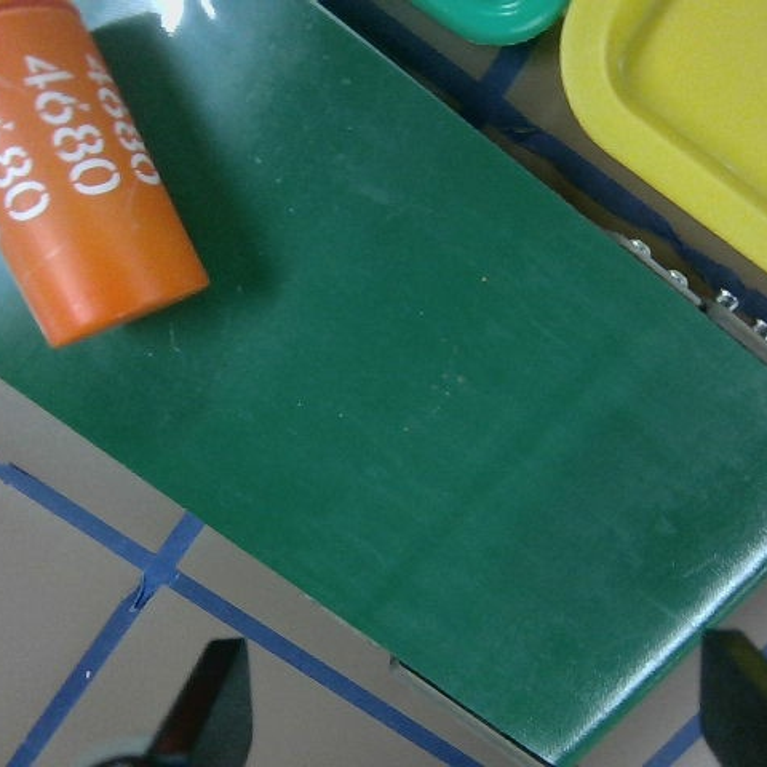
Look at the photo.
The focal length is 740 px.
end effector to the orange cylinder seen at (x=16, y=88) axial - 1.5 inches.
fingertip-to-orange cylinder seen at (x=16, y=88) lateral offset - Left 4.4 inches.
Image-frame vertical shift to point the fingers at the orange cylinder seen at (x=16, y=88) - Up.
